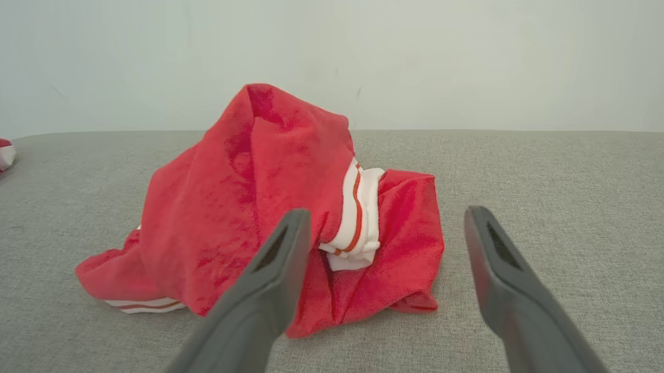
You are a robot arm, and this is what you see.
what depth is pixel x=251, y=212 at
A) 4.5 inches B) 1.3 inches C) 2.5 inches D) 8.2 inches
D
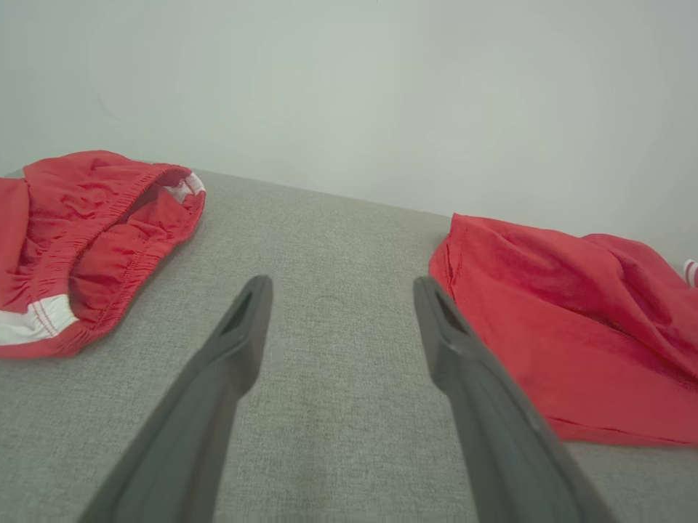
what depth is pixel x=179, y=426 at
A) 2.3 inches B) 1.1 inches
A
